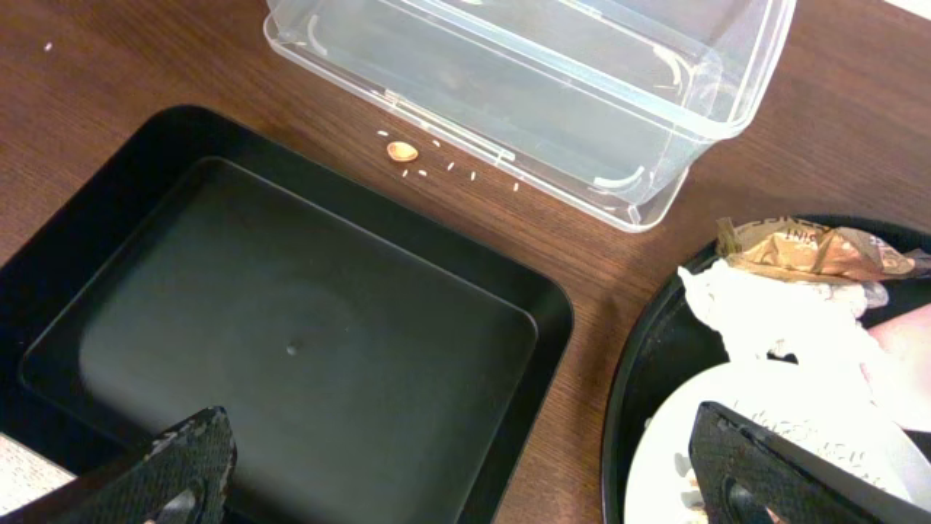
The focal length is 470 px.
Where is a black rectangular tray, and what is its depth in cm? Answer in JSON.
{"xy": [230, 283], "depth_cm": 28.1}
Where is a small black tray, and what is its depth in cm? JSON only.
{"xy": [674, 347], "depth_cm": 29.1}
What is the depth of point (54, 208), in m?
0.29
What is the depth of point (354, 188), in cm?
27.7
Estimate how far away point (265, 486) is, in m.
0.24
